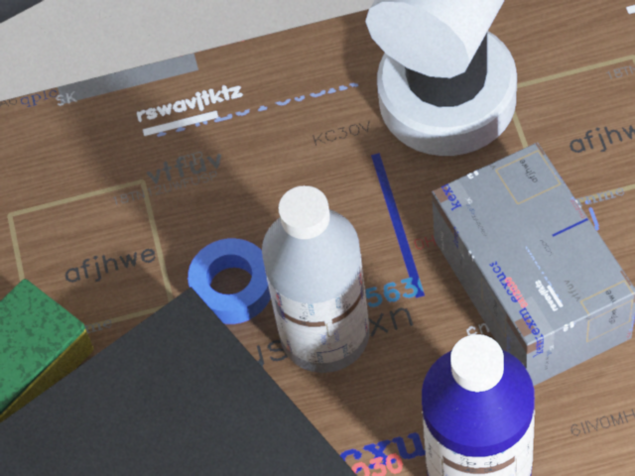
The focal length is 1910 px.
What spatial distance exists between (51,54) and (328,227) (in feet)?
4.758

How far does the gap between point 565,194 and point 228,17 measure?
4.449 feet

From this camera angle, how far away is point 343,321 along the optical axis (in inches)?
48.98

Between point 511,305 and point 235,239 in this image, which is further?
point 235,239

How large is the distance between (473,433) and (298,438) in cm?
13.7

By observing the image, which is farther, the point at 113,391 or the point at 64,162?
the point at 64,162

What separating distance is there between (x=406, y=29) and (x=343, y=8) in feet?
4.295

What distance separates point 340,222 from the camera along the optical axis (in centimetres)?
120.1

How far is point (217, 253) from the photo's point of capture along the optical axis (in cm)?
132.9

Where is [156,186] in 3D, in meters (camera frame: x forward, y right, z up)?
(1.383, -0.117, 0.037)

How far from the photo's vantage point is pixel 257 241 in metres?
1.353

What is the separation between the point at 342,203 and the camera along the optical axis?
1.363m

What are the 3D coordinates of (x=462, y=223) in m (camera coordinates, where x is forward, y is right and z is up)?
(1.269, 0.096, 0.010)

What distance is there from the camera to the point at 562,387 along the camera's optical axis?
127.9 centimetres

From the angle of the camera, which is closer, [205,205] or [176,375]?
[176,375]

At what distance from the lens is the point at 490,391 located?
1122 millimetres

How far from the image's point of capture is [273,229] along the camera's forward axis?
3.951ft

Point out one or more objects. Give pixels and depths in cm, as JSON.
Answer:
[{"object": "bottle", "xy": [316, 283], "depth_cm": 119.3}]
